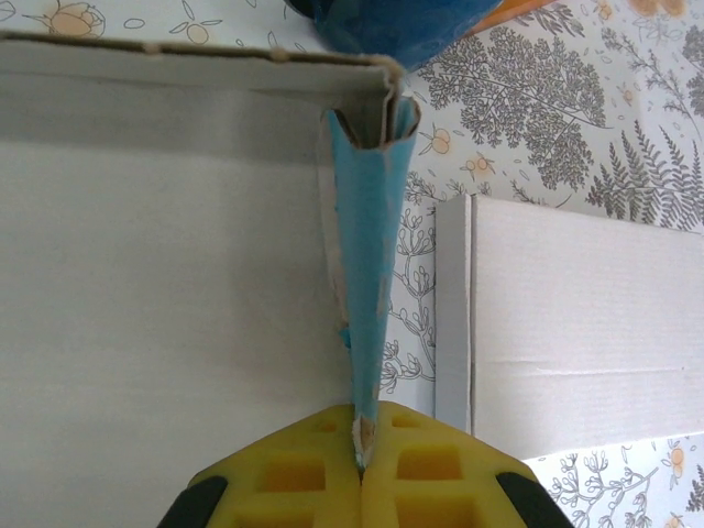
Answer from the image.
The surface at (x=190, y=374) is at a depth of 16.3 cm.
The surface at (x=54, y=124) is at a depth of 14.9 cm.
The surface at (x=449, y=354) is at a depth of 21.4 cm.
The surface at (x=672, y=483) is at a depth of 29.7 cm.
